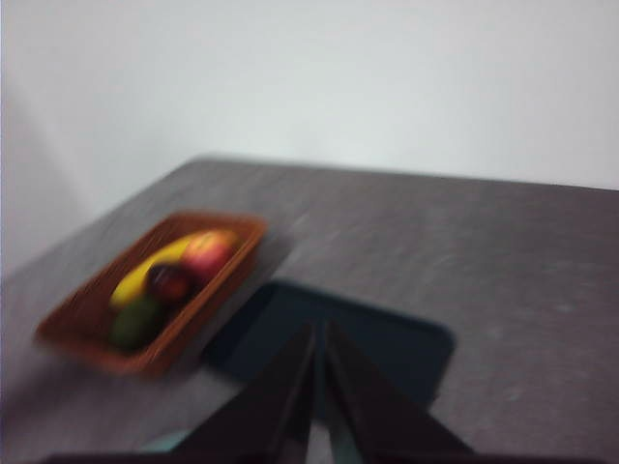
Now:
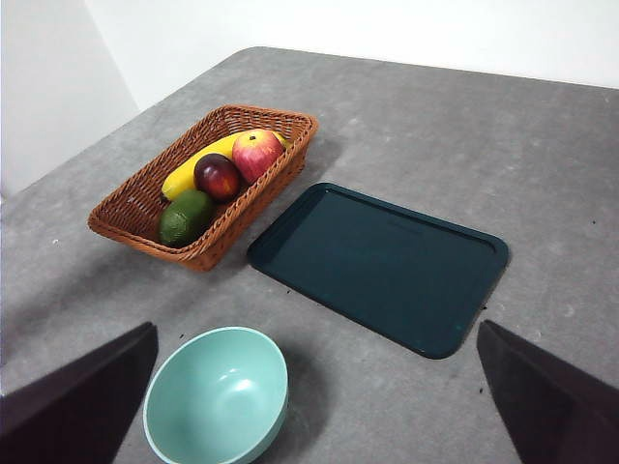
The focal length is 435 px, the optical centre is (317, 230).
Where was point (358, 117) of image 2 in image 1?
[304, 217]
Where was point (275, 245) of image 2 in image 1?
[228, 347]
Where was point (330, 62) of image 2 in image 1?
[276, 167]
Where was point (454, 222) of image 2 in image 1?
[400, 312]
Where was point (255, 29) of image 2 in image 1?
[206, 140]
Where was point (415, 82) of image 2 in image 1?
[355, 183]
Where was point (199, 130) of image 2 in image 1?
[149, 239]
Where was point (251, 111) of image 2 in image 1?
[203, 216]
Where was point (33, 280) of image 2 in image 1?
out of view
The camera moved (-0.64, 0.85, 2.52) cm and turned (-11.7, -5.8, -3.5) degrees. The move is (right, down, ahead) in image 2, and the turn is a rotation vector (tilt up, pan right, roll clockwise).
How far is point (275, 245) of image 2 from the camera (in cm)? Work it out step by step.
In image 1: (228, 347)
Lens distortion: small
Corrected for the turn = (228, 347) rotated by (11.7, 5.8, 3.5) degrees = (271, 250)
Shift in y = 250 − 245 = 5 px, too small to triangulate
Depth ≈ 53.5 cm
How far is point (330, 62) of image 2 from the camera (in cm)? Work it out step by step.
In image 1: (276, 167)
Lens distortion: small
Corrected for the turn = (276, 167) rotated by (11.7, 5.8, 3.5) degrees = (326, 71)
Shift in y = 71 − 62 = 9 px, too small to triangulate
Depth ≈ 88.2 cm
